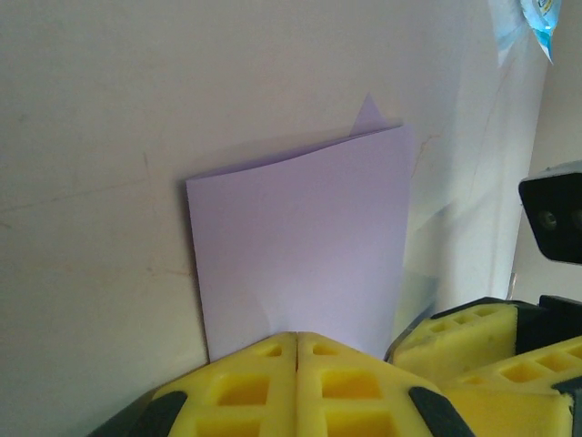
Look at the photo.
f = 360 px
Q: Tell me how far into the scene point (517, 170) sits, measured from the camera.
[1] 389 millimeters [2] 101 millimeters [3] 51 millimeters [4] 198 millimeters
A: 1
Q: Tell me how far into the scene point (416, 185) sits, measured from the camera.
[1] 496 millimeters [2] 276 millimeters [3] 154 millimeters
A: 3
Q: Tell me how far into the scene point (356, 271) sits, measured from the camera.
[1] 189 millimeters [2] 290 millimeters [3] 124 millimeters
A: 3
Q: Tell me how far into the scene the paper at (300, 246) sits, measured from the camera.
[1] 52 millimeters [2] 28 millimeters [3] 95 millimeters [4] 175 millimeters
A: 3
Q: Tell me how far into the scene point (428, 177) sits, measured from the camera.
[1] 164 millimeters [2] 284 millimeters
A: 1
